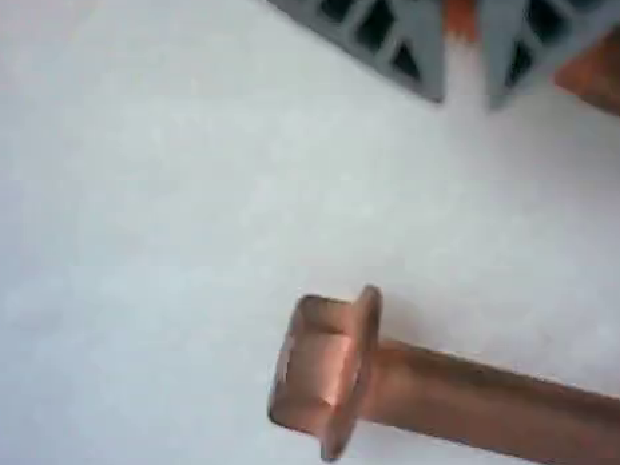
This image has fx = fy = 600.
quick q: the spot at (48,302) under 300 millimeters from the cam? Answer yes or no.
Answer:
yes
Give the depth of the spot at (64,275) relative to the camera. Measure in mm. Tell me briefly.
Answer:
It's roughly 168 millimeters from the lens.
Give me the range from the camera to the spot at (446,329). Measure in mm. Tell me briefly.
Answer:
Somewhere near 169 millimeters.
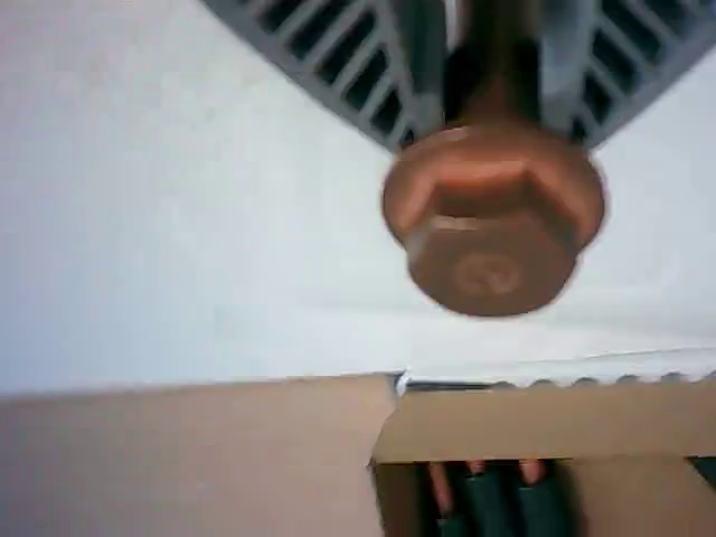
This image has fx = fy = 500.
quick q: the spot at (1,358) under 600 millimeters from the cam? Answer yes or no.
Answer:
yes
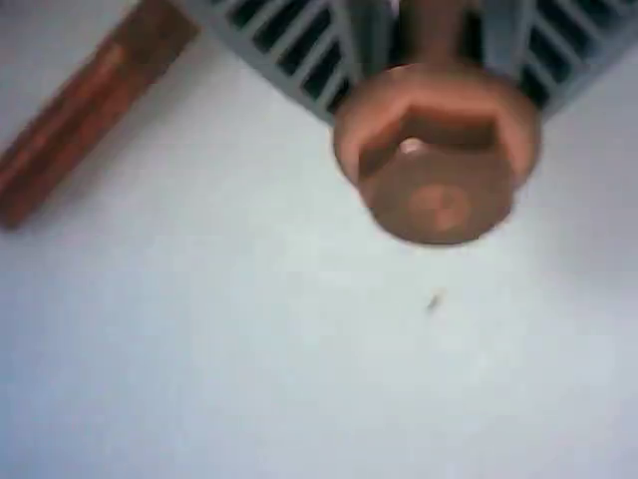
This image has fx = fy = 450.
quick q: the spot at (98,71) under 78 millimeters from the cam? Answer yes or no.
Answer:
no
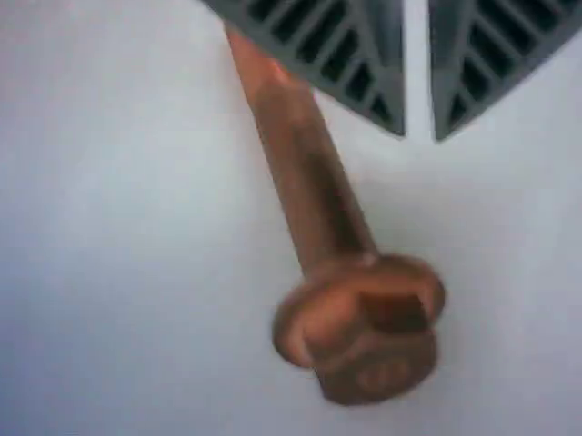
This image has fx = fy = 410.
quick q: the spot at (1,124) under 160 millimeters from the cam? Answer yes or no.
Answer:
yes
